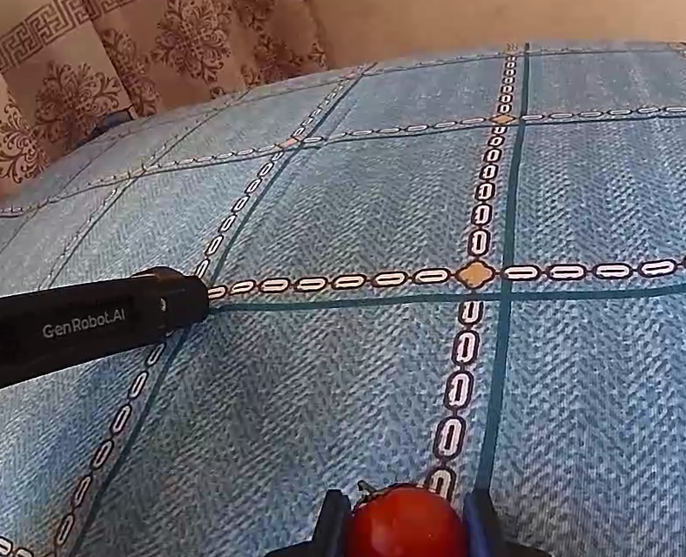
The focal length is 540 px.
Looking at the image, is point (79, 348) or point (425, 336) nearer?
point (79, 348)

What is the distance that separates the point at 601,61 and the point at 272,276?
25.9cm

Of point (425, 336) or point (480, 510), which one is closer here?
point (480, 510)

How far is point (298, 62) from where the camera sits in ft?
3.356

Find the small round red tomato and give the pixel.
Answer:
(408, 554)

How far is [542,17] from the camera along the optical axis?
2.756ft

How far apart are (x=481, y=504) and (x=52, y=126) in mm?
693

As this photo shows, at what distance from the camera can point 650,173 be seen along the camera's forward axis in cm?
19.1

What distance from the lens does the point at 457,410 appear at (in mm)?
141

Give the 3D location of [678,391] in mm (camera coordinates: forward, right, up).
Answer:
(119, 88, -27)

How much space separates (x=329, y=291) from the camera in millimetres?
199

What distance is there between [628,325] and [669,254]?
3.5cm

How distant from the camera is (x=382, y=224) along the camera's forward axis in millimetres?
216

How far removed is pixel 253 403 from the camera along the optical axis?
0.169 meters

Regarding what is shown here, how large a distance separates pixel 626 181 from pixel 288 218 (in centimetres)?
14.5

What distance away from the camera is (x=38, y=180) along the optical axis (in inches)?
19.34

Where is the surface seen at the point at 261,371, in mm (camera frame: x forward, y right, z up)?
(179, -28, -31)

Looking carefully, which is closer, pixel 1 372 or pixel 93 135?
pixel 1 372
